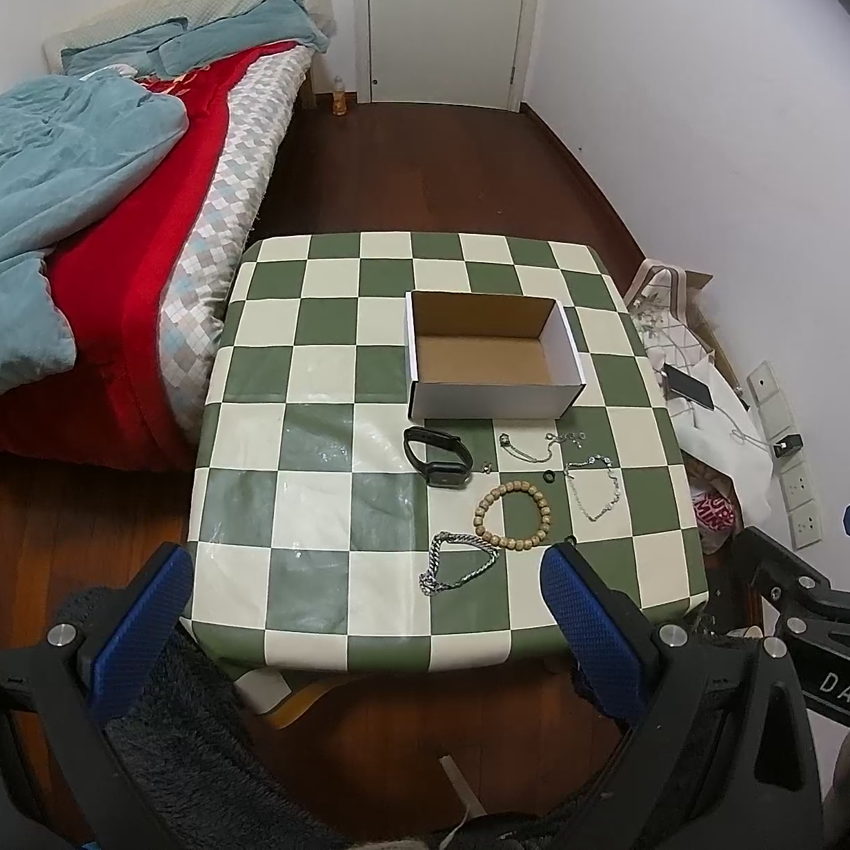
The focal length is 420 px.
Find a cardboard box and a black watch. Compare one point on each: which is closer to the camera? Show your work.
Cardboard box: at (497, 356), depth: about 47.5 cm
Black watch: at (443, 475), depth: about 38.8 cm
Compare the depths: 38.8 < 47.5
Closer: black watch
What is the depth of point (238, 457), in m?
0.423
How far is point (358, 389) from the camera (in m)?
0.459
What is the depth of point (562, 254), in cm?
57.1
